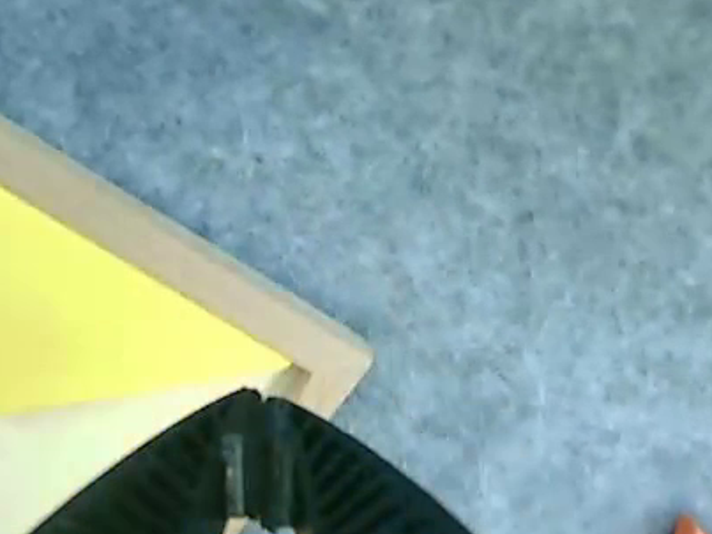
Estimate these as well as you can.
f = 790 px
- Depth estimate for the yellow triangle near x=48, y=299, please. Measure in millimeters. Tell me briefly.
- 163 mm, roughly.
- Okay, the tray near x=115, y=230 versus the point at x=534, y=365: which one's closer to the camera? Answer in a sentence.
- Pretty sure it's the tray near x=115, y=230.
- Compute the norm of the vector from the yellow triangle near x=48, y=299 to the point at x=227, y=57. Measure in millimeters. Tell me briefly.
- Looks like 62 mm.
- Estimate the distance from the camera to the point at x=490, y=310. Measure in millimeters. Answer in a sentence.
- It's about 179 mm away.
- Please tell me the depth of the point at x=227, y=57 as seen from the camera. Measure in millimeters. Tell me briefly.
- Maybe 156 mm.
